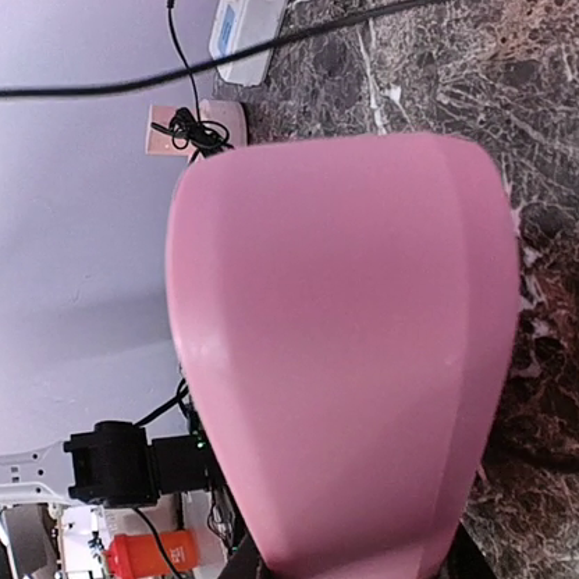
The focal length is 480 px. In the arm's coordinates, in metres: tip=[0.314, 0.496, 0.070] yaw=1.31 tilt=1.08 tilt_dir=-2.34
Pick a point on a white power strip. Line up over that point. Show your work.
White power strip: at (248, 18)
Spot straight below the gripper: (531, 464)
Gap right in the picture ~ -0.184 m
Gap up in the picture ~ 0.224 m
Picture right, in the arm's axes = (cos(yaw), sin(yaw)) = (cos(1.31), sin(1.31)) = (0.258, 0.966)
Picture up, in the arm's axes = (-sin(yaw), cos(yaw)) = (-0.966, 0.258)
Move = gap right * picture right + gap up * picture up = -0.184 * (0.258, 0.966) + 0.224 * (-0.966, 0.258) = (-0.264, -0.120) m
Target = tip + move = (0.314, 0.496) + (-0.264, -0.120) = (0.050, 0.376) m
Length of the move = sqrt((-0.264)**2 + (-0.120)**2) = 0.290 m
Lined up to begin with (within 0.02 m)? 0.290 >= 0.02, so no
